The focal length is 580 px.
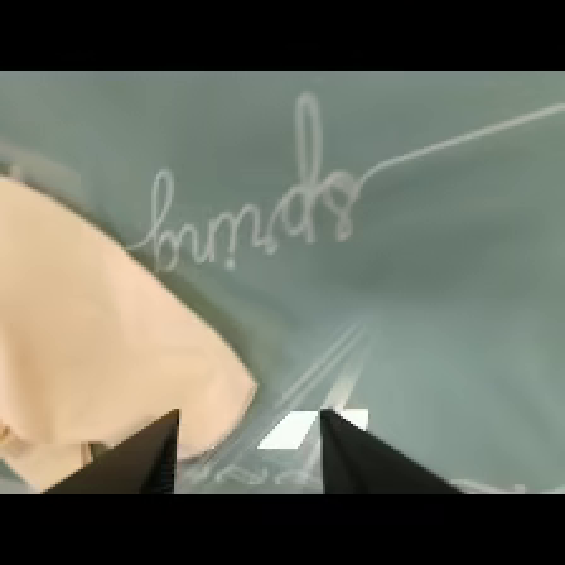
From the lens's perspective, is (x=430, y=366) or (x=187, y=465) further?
(x=187, y=465)

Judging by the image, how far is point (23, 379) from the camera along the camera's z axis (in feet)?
0.937

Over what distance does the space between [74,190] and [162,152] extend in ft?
0.181

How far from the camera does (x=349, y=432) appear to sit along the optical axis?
0.172m

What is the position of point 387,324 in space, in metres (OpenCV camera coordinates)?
(0.046, 0.003, 0.189)

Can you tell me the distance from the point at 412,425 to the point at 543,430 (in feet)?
0.137

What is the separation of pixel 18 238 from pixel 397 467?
20.3 centimetres

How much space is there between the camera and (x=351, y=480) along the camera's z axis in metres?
0.159

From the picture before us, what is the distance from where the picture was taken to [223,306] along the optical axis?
227 millimetres

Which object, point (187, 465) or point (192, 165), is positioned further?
point (187, 465)

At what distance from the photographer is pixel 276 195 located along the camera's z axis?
0.190 metres

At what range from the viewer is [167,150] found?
20.7 centimetres

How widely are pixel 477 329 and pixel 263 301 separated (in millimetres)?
75

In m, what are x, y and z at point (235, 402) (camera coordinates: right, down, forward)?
(-0.004, 0.037, 0.245)

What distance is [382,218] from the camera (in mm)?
173

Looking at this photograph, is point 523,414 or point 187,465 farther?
point 187,465

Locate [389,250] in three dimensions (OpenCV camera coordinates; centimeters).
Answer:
(4.4, -1.9, 17.6)

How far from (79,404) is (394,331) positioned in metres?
0.170

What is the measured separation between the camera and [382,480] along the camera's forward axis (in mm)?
139

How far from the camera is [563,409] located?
17.4 centimetres

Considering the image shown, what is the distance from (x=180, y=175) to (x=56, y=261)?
8.9 cm
